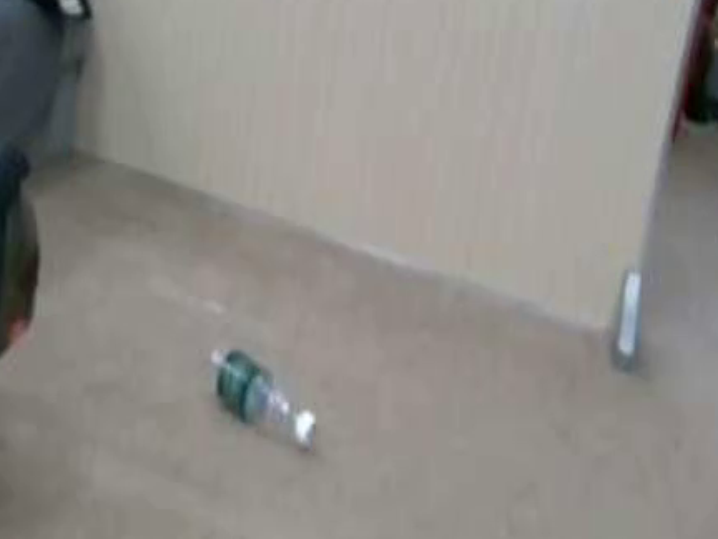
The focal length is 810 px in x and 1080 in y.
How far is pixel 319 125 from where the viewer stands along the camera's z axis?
1.691 metres

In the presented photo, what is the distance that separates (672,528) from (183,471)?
663 mm

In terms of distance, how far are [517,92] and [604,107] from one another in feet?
0.537

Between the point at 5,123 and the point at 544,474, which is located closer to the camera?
the point at 544,474

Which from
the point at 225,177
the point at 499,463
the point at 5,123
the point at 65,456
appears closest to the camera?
the point at 65,456

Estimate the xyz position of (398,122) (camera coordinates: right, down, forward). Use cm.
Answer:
(7.9, -22.4, 166.0)

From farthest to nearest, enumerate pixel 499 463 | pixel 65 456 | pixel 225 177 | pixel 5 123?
pixel 225 177, pixel 5 123, pixel 499 463, pixel 65 456

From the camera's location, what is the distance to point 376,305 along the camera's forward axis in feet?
5.003

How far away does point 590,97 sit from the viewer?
1578 mm

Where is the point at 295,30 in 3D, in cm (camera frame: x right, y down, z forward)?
(-13.2, -36.6, 165.6)

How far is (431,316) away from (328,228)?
0.310 m

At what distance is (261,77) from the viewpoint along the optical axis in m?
1.690

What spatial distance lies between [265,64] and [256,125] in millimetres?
100

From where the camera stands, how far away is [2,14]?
1389 mm

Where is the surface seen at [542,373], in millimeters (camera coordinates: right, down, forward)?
(320, 136, 1456)

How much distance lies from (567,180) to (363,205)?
0.412 m

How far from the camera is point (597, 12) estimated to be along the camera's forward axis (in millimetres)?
1543

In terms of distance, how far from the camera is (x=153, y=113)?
69.08 inches

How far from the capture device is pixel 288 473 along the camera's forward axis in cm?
104.7

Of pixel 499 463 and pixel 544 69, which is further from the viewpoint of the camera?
pixel 544 69

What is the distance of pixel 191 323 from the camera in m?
1.302

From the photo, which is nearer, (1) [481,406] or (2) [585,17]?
(1) [481,406]

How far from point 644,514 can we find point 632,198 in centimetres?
58.8
